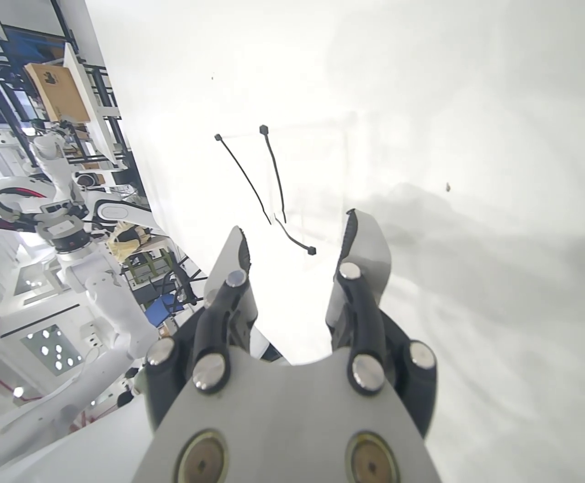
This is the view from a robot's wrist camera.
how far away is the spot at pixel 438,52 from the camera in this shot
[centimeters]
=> 9.3 centimeters.
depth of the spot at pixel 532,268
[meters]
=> 0.094 meters.
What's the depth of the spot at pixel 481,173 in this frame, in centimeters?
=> 9.6 centimeters.
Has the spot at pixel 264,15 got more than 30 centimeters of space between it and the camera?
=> No.
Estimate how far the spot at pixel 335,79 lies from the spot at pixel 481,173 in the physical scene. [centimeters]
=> 9.7 centimeters.
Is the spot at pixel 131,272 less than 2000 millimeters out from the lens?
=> No.
